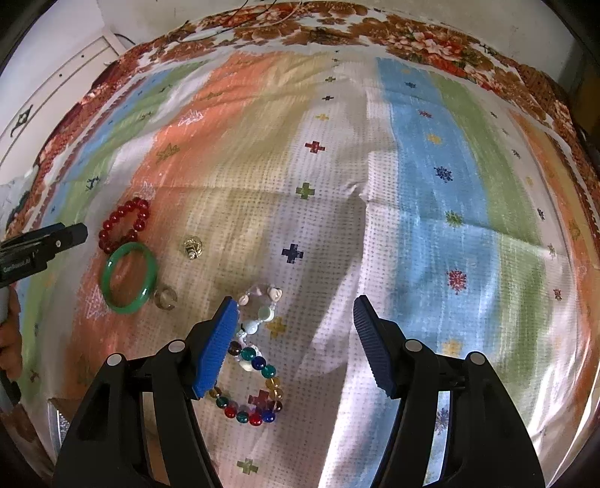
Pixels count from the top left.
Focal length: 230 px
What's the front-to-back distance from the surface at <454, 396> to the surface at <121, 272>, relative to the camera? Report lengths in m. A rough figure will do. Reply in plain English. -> It's 0.13 meters farther away.
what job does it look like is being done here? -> picking up or sorting jewelry
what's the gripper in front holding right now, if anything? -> it doesn't seem to be holding anything.
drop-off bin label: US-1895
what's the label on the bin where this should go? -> the bin label is US-1895.
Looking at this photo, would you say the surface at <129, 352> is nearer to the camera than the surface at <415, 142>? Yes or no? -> yes
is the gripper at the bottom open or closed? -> it's open, with a wide gap between the two fingers.
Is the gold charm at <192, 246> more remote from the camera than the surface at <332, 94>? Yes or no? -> no
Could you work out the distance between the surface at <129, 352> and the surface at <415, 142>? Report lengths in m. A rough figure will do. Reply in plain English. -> About 0.36 meters.
